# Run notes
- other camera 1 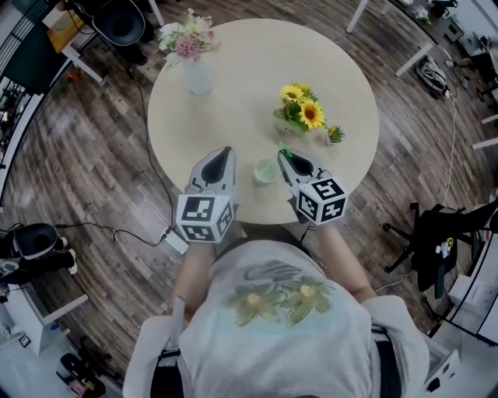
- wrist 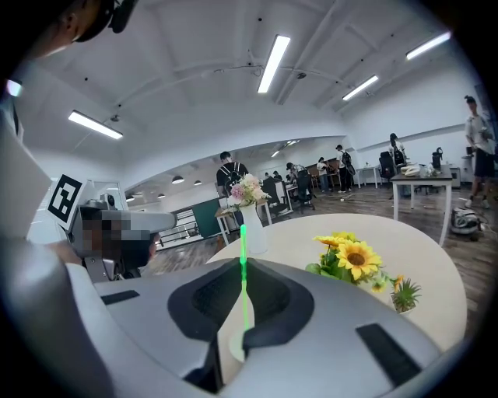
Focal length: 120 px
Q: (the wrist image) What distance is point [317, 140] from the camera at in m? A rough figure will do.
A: Roughly 4.3m from the viewpoint.
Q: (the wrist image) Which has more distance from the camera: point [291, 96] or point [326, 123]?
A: It's point [326, 123].
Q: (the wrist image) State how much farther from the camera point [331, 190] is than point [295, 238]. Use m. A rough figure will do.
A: Point [331, 190] is 3.6m farther back.
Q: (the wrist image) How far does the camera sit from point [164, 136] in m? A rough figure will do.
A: I'd say 2.5m.
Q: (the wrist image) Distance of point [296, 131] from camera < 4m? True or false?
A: True
